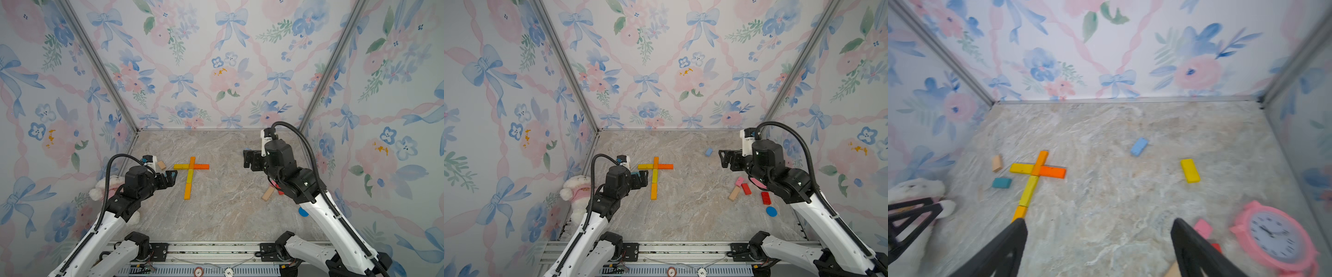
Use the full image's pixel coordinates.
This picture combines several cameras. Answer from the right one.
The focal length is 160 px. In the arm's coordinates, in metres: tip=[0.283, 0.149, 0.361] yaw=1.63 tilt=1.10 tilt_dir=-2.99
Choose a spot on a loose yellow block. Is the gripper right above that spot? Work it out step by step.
Loose yellow block: at (1190, 170)
Spot straight below the gripper: (1128, 251)
Gap right in the image ≈ 0.189 m
Gap up in the image ≈ 0.174 m
Image right, in the arm's axes = (cos(yaw), sin(yaw)) = (cos(1.63), sin(1.63)) = (-0.059, 0.998)
Image up, in the arm's axes = (-sin(yaw), cos(yaw)) = (-0.998, -0.059)
Move = gap right × image right + gap up × image up = 0.189 × (-0.059, 0.998) + 0.174 × (-0.998, -0.059) = (-0.185, 0.178) m
Goal = tip + move = (0.283, 0.149) + (-0.185, 0.178) = (0.098, 0.327) m
Length of the move = √((-0.185)² + 0.178²) = 0.257 m
Lined up (within 0.02 m)? 0.257 ≥ 0.02, so no
